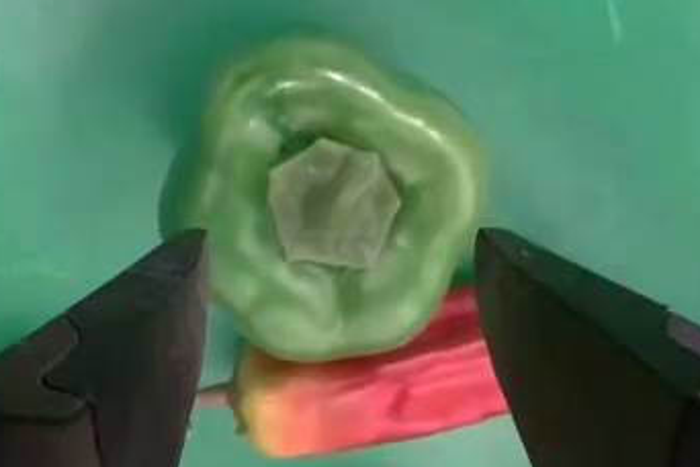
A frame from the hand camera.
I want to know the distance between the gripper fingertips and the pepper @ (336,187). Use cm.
4cm.
